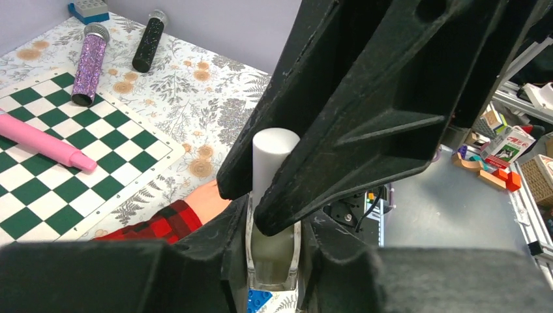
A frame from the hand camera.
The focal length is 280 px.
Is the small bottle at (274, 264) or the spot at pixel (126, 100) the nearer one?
the small bottle at (274, 264)
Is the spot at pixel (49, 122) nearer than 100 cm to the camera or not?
yep
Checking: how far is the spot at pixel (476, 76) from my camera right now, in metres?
around 0.103 m
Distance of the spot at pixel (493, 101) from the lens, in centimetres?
around 111.0 cm
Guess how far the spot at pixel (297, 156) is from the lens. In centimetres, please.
around 8.7 cm
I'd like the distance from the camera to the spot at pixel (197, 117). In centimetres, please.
around 61.6 cm
